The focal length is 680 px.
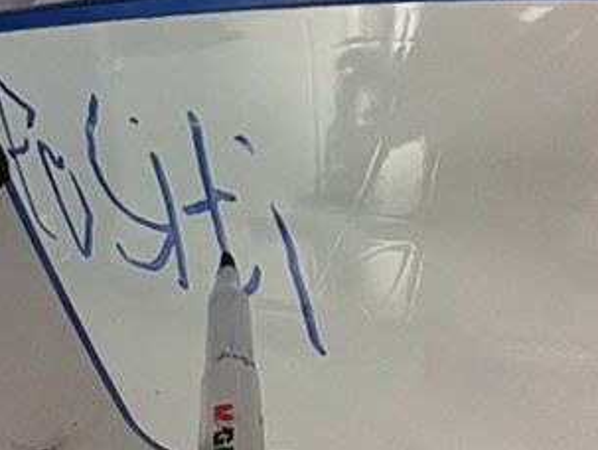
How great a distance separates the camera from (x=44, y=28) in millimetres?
170

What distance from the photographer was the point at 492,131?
0.121 meters

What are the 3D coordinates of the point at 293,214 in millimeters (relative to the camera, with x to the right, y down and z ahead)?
(-1, -3, 162)

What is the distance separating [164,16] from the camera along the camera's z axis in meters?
0.145

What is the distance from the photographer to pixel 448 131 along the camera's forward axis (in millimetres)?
126

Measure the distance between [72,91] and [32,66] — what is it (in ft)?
0.056

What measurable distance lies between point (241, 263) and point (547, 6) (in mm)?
111

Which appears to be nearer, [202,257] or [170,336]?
[202,257]

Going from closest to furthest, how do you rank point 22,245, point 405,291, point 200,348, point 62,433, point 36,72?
point 405,291, point 36,72, point 200,348, point 62,433, point 22,245

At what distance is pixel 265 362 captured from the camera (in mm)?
208

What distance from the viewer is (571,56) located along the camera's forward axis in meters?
0.103

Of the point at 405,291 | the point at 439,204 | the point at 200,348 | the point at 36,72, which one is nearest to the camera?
the point at 439,204

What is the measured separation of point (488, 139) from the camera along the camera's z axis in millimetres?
123

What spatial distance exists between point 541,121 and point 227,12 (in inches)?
2.62

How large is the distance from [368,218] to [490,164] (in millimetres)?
34

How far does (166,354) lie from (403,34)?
16.2cm

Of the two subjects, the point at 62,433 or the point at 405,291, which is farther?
the point at 62,433

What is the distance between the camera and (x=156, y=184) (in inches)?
7.25

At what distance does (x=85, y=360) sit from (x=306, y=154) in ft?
0.912

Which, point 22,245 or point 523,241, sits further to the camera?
point 22,245

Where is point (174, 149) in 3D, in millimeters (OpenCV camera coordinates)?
(-32, -19, 170)

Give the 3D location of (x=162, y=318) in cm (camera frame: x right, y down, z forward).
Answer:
(-4.5, 3.2, 22.6)

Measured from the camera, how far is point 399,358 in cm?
17.4
